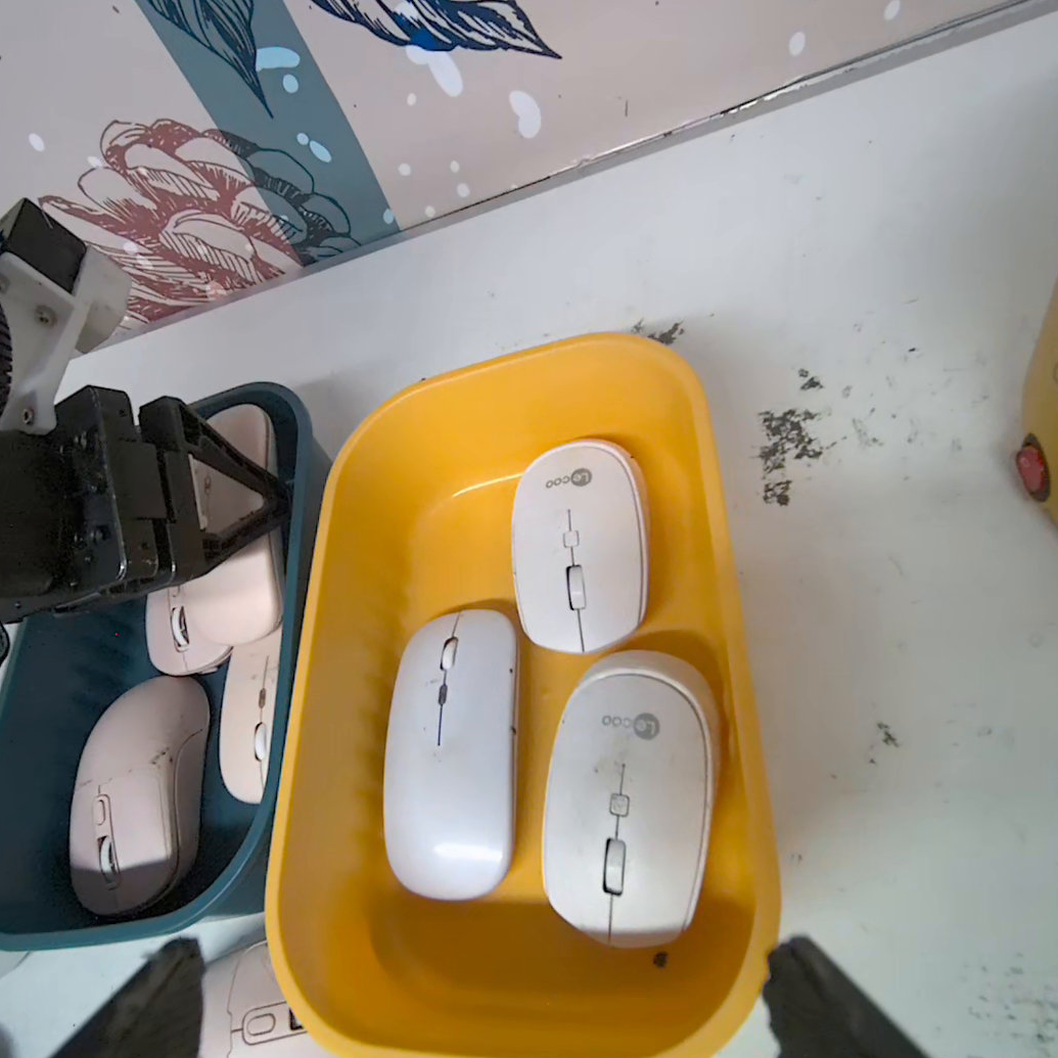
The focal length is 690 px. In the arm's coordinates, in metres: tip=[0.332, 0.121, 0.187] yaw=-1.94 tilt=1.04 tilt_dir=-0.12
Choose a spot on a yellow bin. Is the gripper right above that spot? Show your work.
Yellow bin: pixel (474, 991)
Where the gripper would land: (680, 998)
Error right in the picture ≈ -0.075 m
Error up in the picture ≈ 0.002 m
Picture right, in the arm's axes = (cos(yaw), sin(yaw)) = (cos(-1.94), sin(-1.94)) = (-0.361, -0.933)
Picture up, in the arm's axes = (-sin(yaw), cos(yaw)) = (0.933, -0.361)
Move = error right · picture right + error up · picture up = -0.075 · (-0.361, -0.933) + 0.002 · (0.933, -0.361) = (0.029, 0.069) m
New position = tip + move = (0.332, 0.121) + (0.029, 0.069) = (0.361, 0.190) m
Distance to move = √(0.029² + 0.069²) = 0.075 m
Lined up (within 0.02 m)? 0.075 ≥ 0.02, so no
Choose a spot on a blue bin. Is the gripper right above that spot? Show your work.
Blue bin: pixel (79, 658)
Where the gripper would land: (680, 998)
Error right in the picture ≈ -0.285 m
Error up in the picture ≈ 0.144 m
Picture right, in the arm's axes = (cos(yaw), sin(yaw)) = (cos(-1.94), sin(-1.94)) = (-0.361, -0.933)
Picture up, in the arm's axes = (-sin(yaw), cos(yaw)) = (0.933, -0.361)
Move = error right · picture right + error up · picture up = -0.285 · (-0.361, -0.933) + 0.144 · (0.933, -0.361) = (0.237, 0.214) m
New position = tip + move = (0.332, 0.121) + (0.237, 0.214) = (0.569, 0.335) m
Distance to move = √(0.237² + 0.214²) = 0.319 m
Lined up (within 0.02 m)? 0.319 ≥ 0.02, so no
